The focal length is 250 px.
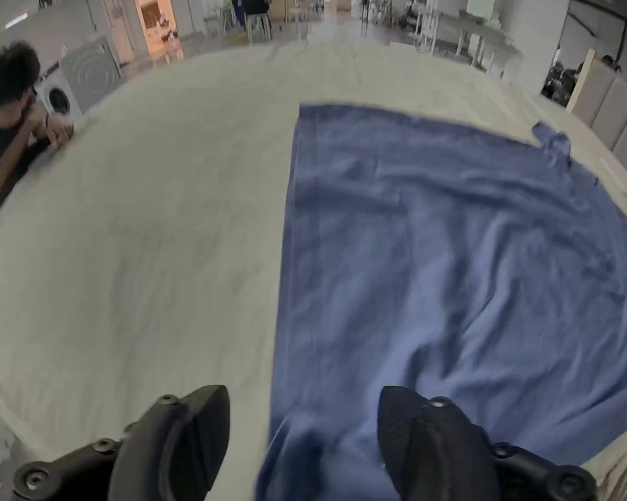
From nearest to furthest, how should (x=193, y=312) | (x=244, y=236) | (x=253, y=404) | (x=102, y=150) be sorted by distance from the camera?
(x=253, y=404), (x=193, y=312), (x=244, y=236), (x=102, y=150)

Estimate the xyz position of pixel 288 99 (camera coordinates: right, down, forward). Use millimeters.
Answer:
(-32, -212, 314)

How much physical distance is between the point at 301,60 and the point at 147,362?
1.901 feet

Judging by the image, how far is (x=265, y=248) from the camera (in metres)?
0.18

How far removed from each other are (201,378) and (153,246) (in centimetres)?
11.7

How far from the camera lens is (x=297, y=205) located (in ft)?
0.66

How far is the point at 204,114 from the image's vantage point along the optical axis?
31.1cm

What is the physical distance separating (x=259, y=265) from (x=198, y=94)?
38.8 centimetres

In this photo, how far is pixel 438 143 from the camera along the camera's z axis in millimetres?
253

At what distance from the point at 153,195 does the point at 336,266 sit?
0.19 meters

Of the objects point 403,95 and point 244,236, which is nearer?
point 244,236

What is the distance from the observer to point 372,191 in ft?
0.69

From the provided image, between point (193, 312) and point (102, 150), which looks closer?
point (193, 312)

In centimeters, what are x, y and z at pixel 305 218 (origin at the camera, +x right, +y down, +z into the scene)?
(-0.6, -2.4, 19.4)

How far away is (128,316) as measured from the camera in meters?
0.15

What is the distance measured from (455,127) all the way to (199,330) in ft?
1.19

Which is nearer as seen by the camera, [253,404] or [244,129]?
[253,404]

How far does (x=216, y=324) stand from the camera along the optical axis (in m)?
0.14

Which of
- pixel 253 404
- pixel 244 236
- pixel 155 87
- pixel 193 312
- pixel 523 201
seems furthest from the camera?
pixel 155 87

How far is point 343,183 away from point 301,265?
0.283 feet

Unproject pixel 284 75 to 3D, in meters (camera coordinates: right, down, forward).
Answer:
(-0.048, -0.312, 0.382)

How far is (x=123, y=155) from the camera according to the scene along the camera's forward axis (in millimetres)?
276

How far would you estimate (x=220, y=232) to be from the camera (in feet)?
0.61
